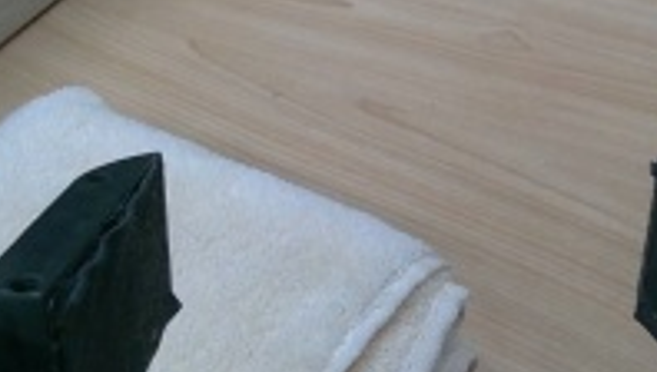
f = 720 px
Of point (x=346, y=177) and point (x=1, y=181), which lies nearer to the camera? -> point (x=1, y=181)
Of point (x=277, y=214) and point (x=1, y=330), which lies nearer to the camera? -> point (x=1, y=330)
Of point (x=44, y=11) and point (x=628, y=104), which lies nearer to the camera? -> point (x=628, y=104)
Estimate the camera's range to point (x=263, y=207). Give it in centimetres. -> 19.3 centimetres
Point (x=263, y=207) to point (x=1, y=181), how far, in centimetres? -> 7.6 centimetres
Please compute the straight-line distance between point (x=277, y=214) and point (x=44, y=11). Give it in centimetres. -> 22.9 centimetres
